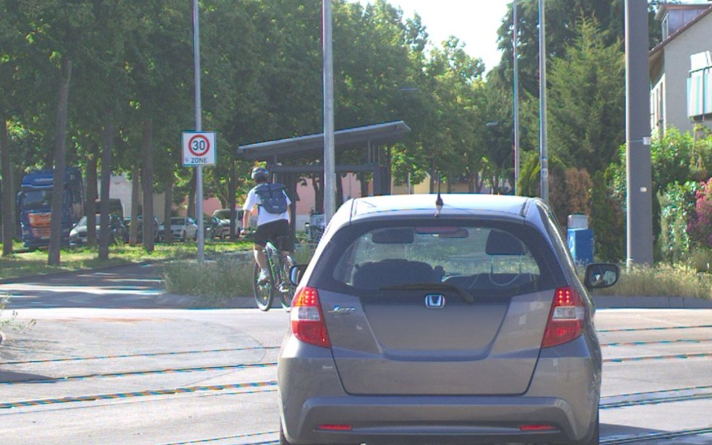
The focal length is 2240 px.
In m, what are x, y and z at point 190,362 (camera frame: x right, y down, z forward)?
(-1.46, 1.23, 19.74)

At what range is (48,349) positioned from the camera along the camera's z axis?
2077 cm

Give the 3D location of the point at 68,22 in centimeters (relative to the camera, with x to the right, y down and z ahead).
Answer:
(-733, -508, 5738)

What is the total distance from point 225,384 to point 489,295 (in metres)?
5.81

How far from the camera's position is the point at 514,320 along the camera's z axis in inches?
425

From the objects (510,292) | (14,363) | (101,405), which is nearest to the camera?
(510,292)

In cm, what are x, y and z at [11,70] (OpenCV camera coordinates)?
(-818, -359, 5339)

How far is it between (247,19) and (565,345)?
6232 centimetres

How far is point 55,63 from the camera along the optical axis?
56373 mm

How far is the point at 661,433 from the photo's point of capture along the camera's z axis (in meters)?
14.3

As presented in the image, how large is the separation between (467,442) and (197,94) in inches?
2379

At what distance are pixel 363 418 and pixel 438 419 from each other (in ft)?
1.34

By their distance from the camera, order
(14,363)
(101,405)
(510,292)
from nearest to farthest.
(510,292) → (101,405) → (14,363)

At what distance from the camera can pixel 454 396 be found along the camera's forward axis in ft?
35.5

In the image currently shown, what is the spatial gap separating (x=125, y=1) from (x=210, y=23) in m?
12.4

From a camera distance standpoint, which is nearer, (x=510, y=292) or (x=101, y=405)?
(x=510, y=292)

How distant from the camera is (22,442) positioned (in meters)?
14.0

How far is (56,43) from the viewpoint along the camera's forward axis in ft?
184

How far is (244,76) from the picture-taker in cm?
6769

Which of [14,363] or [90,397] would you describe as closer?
[90,397]

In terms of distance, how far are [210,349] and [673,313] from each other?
844 cm

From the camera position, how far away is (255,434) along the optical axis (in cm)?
1435
